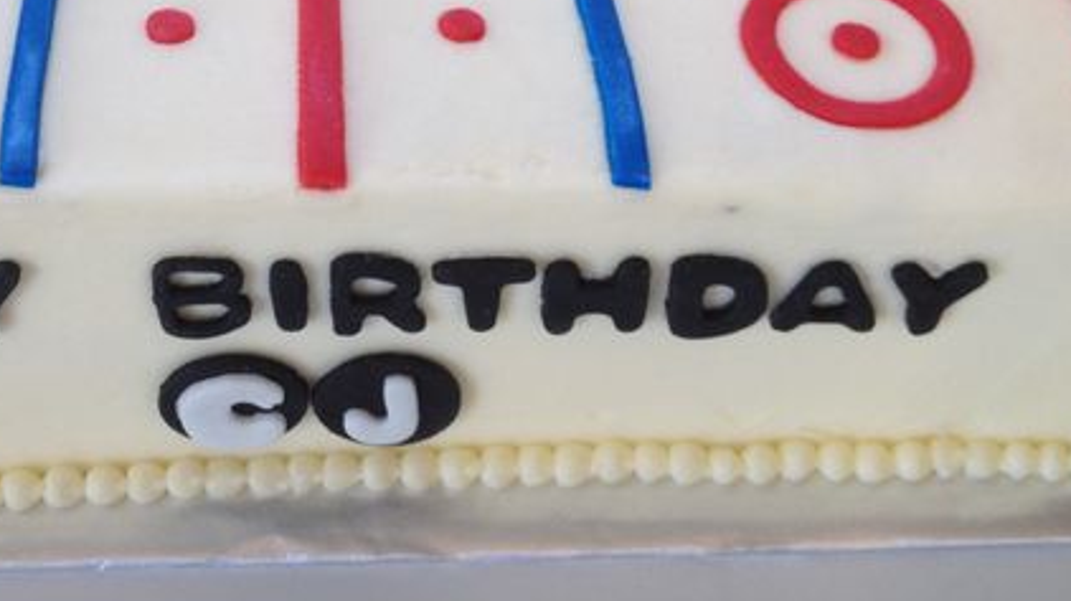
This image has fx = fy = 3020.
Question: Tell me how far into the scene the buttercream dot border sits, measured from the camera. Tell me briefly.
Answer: The distance from the camera to the buttercream dot border is 66.4 centimeters.

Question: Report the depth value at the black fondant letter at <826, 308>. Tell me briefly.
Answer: Measured from the camera, the black fondant letter at <826, 308> is 63.3 centimeters away.

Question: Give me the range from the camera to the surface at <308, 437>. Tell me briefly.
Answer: The distance from the camera to the surface at <308, 437> is 66.5 centimeters.

